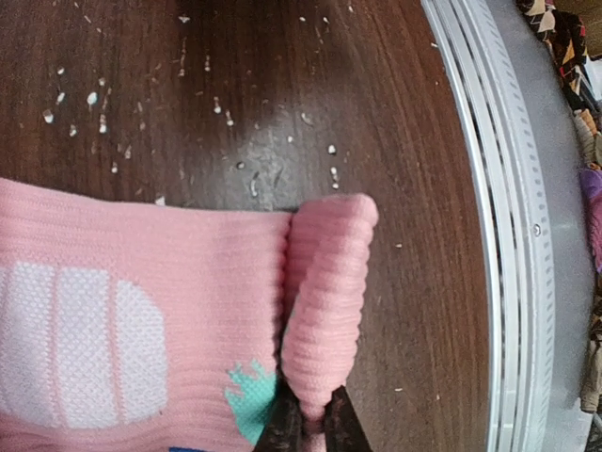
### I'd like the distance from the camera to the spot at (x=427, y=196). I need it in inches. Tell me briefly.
Depth: 5.7 inches.

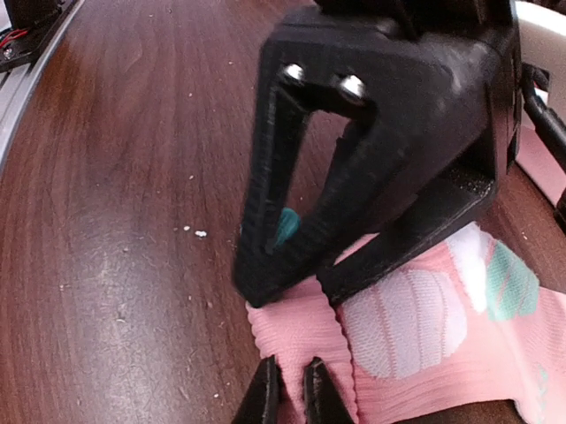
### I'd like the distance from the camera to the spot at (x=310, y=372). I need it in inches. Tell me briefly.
Depth: 3.1 inches.

